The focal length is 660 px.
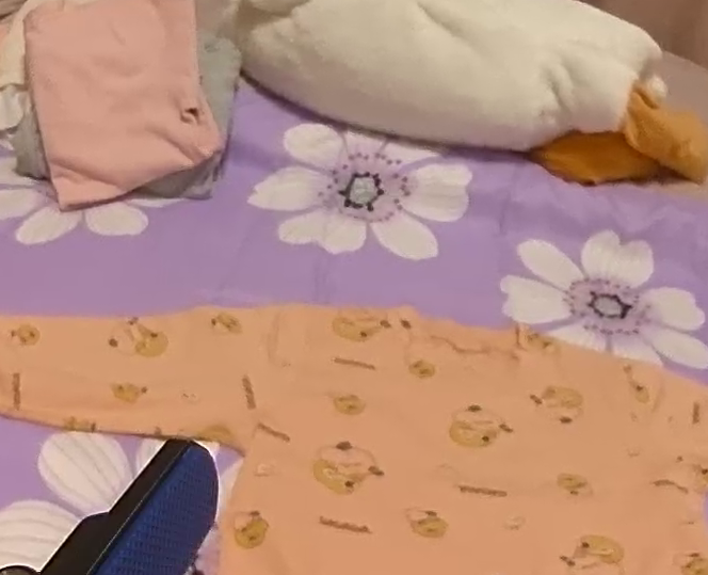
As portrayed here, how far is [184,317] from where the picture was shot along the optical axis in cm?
54.7

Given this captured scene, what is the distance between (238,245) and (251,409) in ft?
0.74

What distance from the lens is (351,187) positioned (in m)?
0.76

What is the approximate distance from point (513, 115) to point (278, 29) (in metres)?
0.30

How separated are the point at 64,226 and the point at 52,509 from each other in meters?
0.34

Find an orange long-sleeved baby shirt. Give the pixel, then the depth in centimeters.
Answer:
(481, 548), 39.5 centimeters

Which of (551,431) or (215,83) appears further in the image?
(215,83)

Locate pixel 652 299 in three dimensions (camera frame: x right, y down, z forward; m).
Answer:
(0.332, 0.015, 0.685)

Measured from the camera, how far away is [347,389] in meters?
0.50

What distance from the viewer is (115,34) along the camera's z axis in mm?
685

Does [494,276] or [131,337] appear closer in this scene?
[131,337]

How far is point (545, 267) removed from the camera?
0.70 m

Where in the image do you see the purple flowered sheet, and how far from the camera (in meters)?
(609, 218), 0.740 meters

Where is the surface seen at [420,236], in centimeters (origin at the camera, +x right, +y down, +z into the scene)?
(7.2, -5.6, 71.5)

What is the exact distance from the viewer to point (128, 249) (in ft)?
2.02

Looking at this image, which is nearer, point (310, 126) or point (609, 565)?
point (609, 565)

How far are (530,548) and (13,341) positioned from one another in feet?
1.37

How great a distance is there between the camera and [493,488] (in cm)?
44.1

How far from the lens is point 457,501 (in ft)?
1.40
